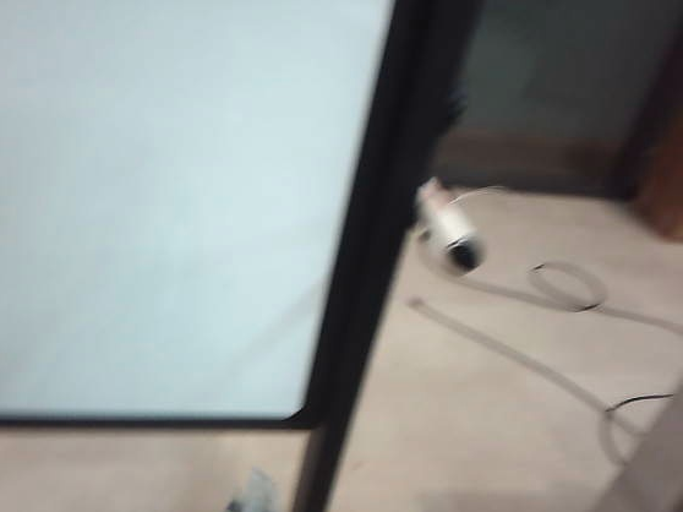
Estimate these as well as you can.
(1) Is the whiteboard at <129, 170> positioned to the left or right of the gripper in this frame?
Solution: The answer is left.
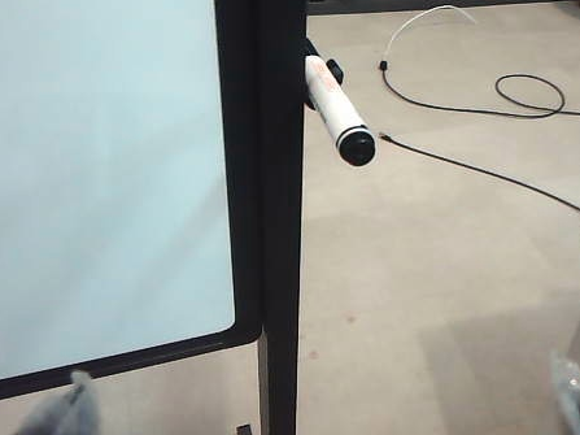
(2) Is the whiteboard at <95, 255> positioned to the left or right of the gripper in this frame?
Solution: The answer is left.
